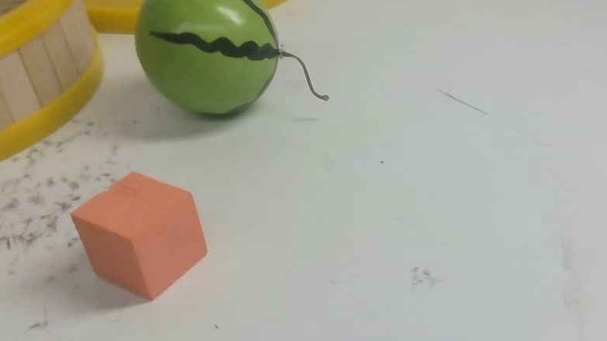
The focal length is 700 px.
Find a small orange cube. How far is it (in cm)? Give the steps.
Pixel: (137, 222)
Edge pixels: (93, 268), (193, 201)
Apparent span = √((193 − 93)² + (268 − 201)²) = 120 px
Physical span ≈ 5.4 cm
Distance = focal length × physical span ÷ apparent span = 700 × 5.4 ÷ 120 = 31.5 cm
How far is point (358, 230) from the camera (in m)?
0.336
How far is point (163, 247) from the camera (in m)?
0.298
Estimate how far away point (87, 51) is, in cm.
42.6
